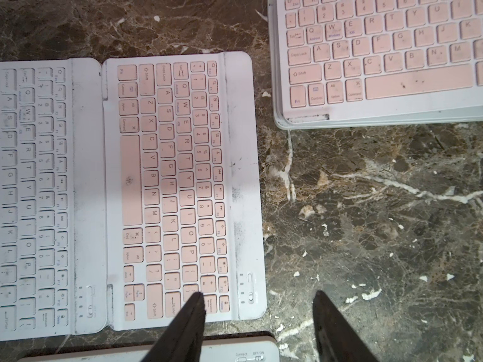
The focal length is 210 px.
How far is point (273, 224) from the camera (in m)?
0.21
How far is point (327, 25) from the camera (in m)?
0.21
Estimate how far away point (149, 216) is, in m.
0.20
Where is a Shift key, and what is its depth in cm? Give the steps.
Pixel: (307, 74)
Endpoints: (289, 76), (321, 72)
Apparent span = sqrt((321 - 289)^2 + (76 - 72)^2) = 32 px
Real span: about 3.2 cm
Distance = focal length * real span / apparent span = 210 * 3.2 / 32 = 21.0 cm
